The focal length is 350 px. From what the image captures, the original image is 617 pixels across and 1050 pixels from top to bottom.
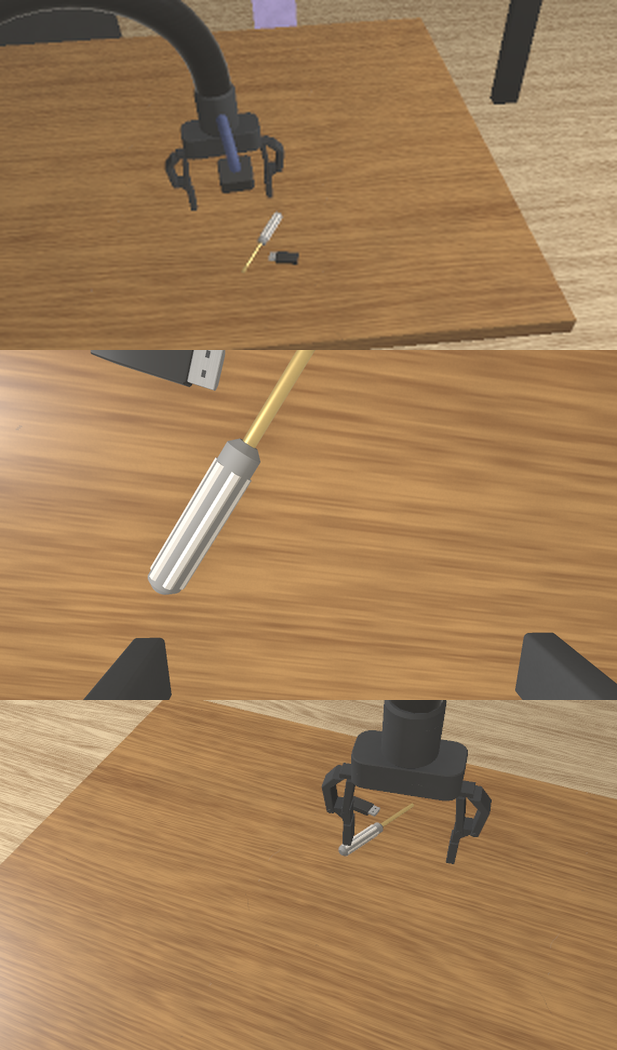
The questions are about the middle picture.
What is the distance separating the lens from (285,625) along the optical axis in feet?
0.466

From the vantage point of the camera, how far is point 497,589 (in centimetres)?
14.0

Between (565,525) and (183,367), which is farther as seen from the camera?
(565,525)

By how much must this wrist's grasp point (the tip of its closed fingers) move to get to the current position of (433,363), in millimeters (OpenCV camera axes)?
(33, -96, 21)

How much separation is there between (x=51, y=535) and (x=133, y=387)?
6.4 cm

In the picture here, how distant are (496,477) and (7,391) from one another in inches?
6.94

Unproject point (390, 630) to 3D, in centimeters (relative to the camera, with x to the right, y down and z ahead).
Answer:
(3.4, 4.3, 14.3)

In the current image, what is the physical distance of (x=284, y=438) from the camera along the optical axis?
125 mm

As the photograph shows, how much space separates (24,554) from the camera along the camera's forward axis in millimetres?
133

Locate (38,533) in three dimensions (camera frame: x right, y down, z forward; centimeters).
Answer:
(-10.2, 0.3, 13.2)

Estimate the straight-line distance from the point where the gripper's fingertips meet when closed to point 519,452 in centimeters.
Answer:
9.8

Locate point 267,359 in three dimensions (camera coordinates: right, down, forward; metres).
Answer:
(-0.014, -0.057, 0.119)

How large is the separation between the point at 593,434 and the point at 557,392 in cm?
2.1

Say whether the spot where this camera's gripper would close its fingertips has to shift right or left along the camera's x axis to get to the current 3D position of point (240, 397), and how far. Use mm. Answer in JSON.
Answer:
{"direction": "left", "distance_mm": 34}

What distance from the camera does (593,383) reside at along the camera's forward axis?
12.2 cm

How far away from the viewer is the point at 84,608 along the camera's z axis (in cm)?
13.9

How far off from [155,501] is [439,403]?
10.9 cm

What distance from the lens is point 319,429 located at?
0.124 meters

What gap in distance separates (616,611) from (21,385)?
241mm

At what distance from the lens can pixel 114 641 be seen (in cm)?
14.2

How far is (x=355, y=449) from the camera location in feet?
0.414
